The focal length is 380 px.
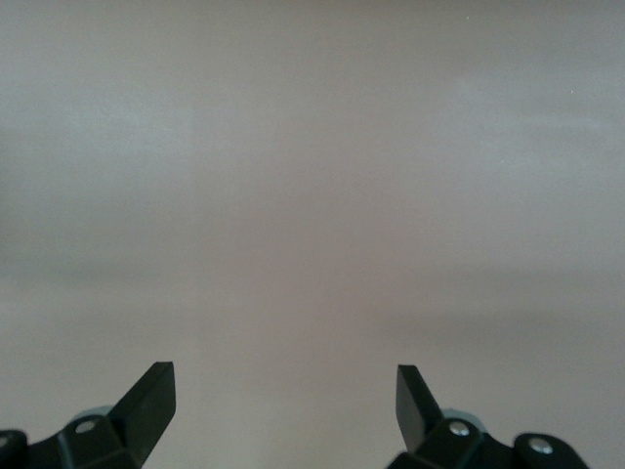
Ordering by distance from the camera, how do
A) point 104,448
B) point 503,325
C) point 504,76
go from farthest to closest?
point 503,325
point 504,76
point 104,448

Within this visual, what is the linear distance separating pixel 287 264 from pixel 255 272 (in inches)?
1.88

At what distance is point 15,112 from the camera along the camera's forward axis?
0.520 meters

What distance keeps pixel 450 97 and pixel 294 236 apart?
0.934 feet

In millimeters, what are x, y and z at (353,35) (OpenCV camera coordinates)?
(51, -266, 499)

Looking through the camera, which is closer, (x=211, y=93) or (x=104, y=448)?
(x=104, y=448)

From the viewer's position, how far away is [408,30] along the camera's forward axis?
49.7cm

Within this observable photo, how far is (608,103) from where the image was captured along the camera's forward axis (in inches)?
19.79

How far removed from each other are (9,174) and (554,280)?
0.790m

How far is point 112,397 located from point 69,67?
0.480m

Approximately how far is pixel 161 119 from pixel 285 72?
0.182 m

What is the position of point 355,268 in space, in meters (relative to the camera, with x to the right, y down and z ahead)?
(0.058, 0.046, 0.538)

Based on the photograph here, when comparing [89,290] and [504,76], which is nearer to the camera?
[504,76]

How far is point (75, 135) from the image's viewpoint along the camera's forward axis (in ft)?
1.715

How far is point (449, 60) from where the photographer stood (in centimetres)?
50.1

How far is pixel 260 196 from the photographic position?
0.528 m

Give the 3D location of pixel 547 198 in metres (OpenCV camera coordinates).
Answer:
(0.323, -0.052, 0.521)

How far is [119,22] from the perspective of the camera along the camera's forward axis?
503mm

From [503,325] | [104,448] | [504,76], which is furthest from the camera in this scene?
[503,325]

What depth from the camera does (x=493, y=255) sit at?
532 mm

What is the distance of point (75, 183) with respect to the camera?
53.1 cm

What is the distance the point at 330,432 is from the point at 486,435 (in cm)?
52.5
